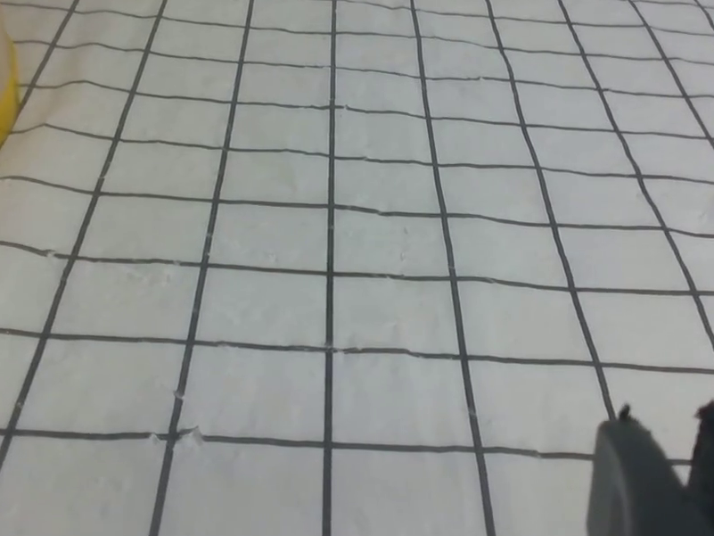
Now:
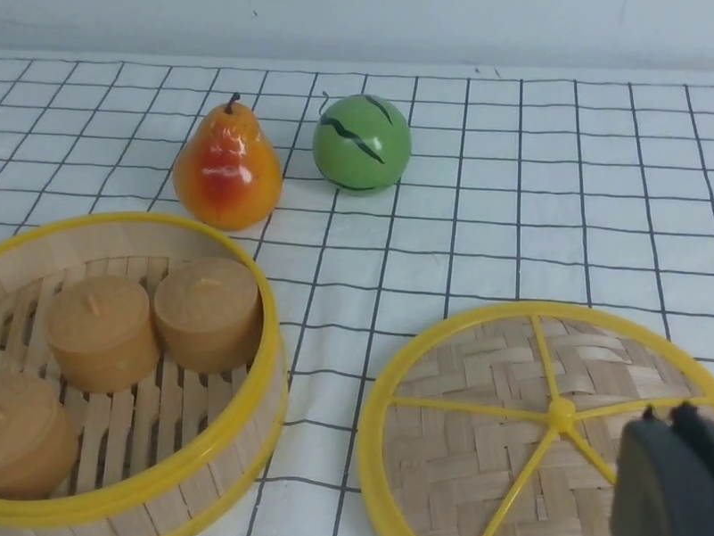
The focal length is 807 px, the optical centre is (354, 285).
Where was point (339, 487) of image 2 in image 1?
[90, 191]
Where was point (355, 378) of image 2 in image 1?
[120, 92]
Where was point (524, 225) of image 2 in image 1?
out of view
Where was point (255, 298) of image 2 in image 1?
out of view
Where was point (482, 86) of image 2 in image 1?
out of view
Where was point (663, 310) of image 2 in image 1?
[500, 47]
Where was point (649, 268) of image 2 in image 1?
[482, 14]
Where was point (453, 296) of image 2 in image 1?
[253, 27]
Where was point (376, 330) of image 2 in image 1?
[152, 51]
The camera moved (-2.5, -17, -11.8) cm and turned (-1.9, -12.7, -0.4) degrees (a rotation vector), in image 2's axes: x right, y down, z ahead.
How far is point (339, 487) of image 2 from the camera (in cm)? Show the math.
Match in image 1: (90, 191)
Lens distortion: small
Without the rotation = (90, 191) rotated by (1.9, 12.7, 0.4) degrees = (278, 167)
Parallax in y = 167 - 487 = -320 px
Pixels from centre = 167 - 285 = -118 px
Depth = (focal length * move down - pixels from centre * move ahead) / parallax = (807 * (-17) - (-118) * (-11.8)) / (-320) = (-13719 - 1392.4) / (-320) = -15111.4 / (-320) = 47.2 cm
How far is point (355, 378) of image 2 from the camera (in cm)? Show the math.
Match in image 1: (120, 92)
Lens distortion: small
Without the rotation = (120, 92) rotated by (1.9, 12.7, 0.4) degrees = (305, 70)
Parallax in y = 70 - 378 = -308 px
Pixels from centre = 70 - 285 = -215 px
Depth = (focal length * move down - pixels from centre * move ahead) / parallax = (807 * (-17) - (-215) * (-11.8)) / (-308) = (-13719 - 2537) / (-308) = -16256 / (-308) = 52.8 cm
